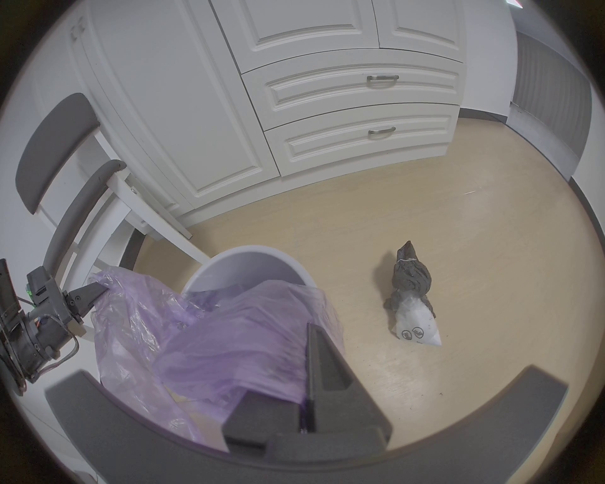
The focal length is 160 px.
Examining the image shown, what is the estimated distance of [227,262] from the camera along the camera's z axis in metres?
0.234

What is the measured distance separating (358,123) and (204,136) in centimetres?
50.1

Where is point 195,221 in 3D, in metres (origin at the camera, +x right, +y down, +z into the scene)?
(-0.516, -0.098, 0.697)

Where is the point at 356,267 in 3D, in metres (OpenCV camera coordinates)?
(0.145, 0.066, 0.423)

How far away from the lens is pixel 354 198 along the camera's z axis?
0.557 meters

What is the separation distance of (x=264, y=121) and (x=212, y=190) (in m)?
0.326

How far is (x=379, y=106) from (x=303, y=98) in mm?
250

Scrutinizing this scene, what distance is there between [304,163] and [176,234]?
46.6 centimetres

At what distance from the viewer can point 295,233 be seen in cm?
53.3

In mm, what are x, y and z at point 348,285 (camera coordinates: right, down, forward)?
(119, 110, 402)

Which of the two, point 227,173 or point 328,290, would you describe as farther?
point 227,173

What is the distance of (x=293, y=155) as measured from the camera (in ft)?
1.730

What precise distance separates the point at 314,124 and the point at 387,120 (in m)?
0.261

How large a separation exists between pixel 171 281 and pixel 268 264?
607mm

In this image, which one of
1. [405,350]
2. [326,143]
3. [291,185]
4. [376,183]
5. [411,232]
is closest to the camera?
[405,350]

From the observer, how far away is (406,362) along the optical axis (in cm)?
26.9

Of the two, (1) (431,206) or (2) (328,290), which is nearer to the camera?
(2) (328,290)

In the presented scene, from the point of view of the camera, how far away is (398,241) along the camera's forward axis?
42.9 cm

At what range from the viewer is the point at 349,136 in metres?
0.488

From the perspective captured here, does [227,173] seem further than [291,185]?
No

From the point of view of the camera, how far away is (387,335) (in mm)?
314

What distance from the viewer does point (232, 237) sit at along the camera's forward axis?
0.598 m

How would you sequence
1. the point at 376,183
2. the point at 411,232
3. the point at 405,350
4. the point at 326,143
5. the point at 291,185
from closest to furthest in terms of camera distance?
the point at 405,350, the point at 411,232, the point at 326,143, the point at 376,183, the point at 291,185
